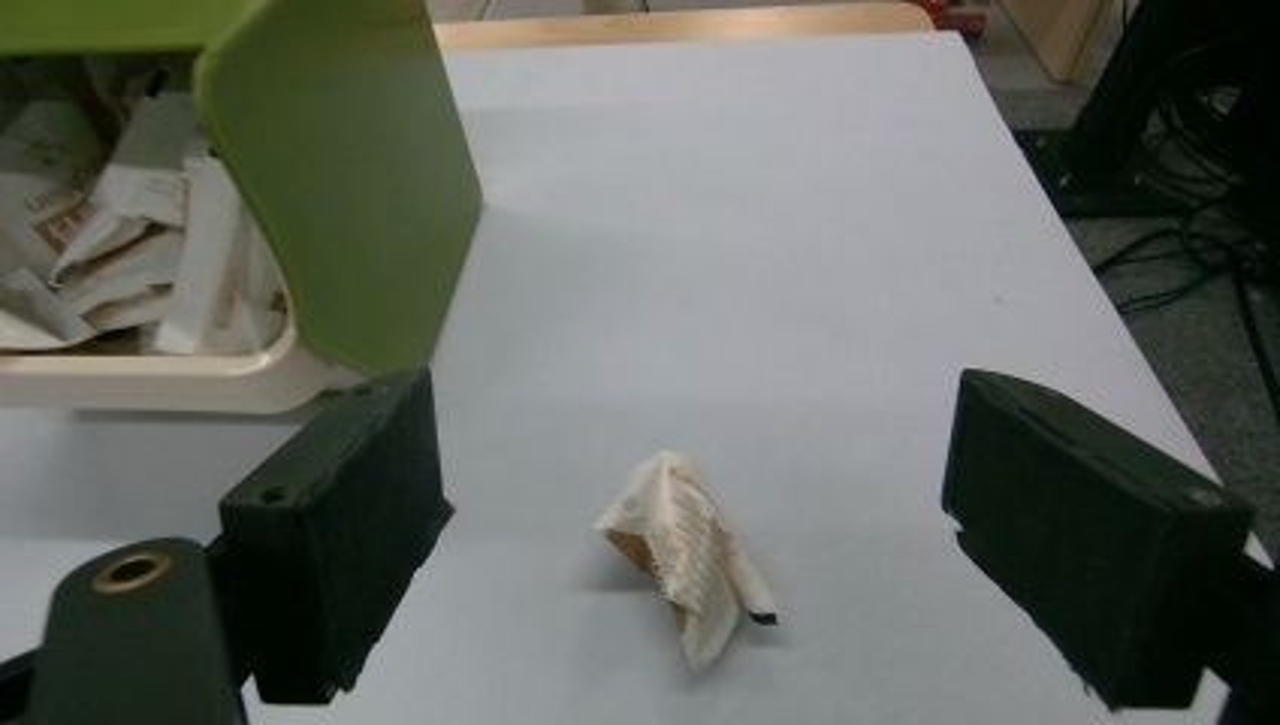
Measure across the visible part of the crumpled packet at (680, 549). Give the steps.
Actual span ≈ 5.1 cm
Opposite edges: (630, 474), (734, 630)
Span in the image = √((734 − 630)² + (630 − 474)²) = 187 px
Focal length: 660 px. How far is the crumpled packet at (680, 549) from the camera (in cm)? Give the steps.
Distance from the camera = focal length × actual span ÷ span in the image = 660 × 5.1 ÷ 187 = 18.0 cm
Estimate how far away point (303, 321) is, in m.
0.171
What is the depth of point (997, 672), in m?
0.166
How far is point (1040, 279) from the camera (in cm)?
25.3
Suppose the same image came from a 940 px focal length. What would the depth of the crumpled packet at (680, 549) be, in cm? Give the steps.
Distance from the camera = focal length × actual span ÷ span in the image = 940 × 5.1 ÷ 187 = 25.6 cm
